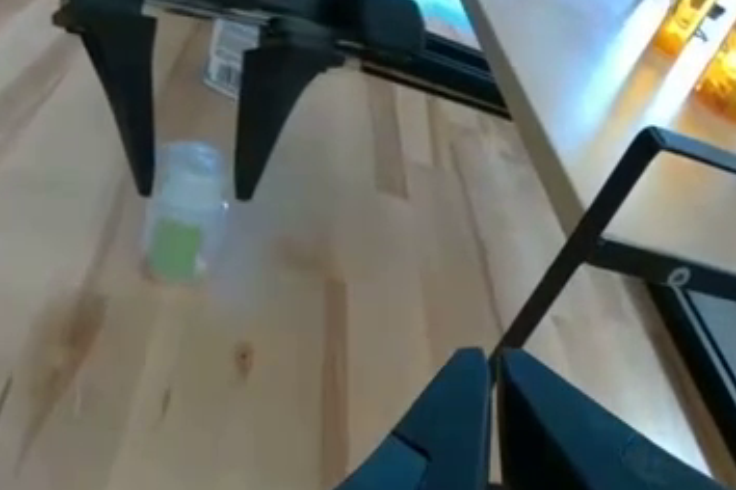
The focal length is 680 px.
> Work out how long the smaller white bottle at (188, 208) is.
67 millimeters
